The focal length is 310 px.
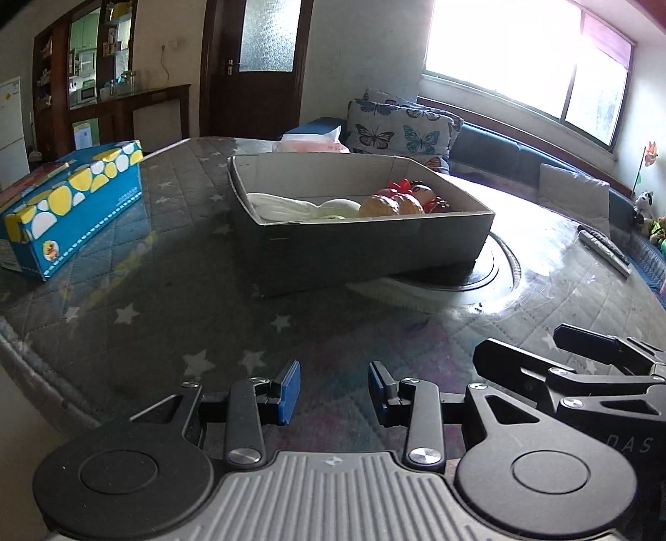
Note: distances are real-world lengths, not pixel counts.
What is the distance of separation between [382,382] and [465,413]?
3.6 cm

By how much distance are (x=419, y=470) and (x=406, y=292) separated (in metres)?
0.25

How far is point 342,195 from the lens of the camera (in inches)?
17.37

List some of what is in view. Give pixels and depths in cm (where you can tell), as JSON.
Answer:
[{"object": "quilted star-patterned cover", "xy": [166, 300], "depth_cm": 24.4}, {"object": "plastic bag", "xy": [316, 140], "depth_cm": 45.9}, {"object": "dark cardboard box", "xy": [358, 246], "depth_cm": 26.4}, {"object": "remote control", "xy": [604, 248]}, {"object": "white cloth", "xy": [291, 206], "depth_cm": 30.4}]

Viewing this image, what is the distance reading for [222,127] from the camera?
2215 mm

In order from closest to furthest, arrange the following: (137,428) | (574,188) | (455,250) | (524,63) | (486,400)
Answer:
(137,428) < (486,400) < (455,250) < (574,188) < (524,63)

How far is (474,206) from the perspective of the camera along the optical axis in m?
0.35

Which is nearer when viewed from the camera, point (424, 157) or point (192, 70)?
point (424, 157)

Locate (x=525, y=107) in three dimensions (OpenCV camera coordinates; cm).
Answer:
(162.7, -158.3, 193.6)

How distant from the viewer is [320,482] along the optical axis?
5.3 cm

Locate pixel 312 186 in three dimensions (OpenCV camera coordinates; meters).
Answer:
(-0.033, -0.146, 0.411)

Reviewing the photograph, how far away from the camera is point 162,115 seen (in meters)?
2.02

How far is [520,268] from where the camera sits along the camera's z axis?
0.37m

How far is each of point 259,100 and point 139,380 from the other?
2.49 meters

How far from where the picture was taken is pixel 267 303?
0.26 m

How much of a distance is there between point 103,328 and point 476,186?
2.383ft

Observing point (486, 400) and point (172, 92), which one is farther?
point (172, 92)

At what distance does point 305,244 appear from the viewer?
239 millimetres
